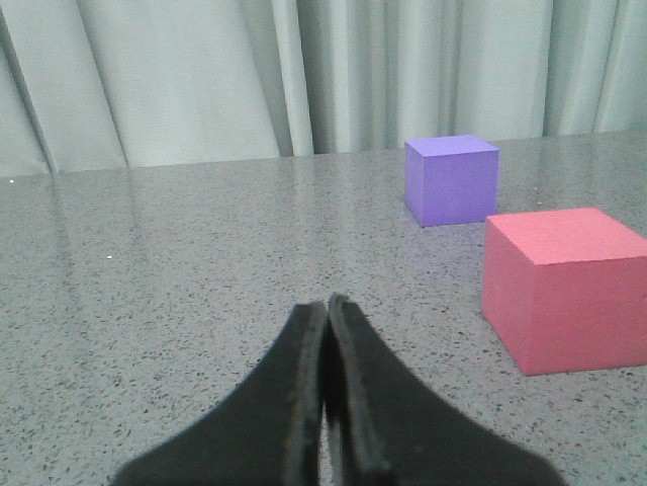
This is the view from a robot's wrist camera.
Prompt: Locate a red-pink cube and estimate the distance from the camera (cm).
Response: <562, 287>, 21.8 cm

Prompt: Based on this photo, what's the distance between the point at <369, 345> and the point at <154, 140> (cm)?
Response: Looks like 60.6 cm.

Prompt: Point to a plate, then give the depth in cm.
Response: I can't see the plate here.

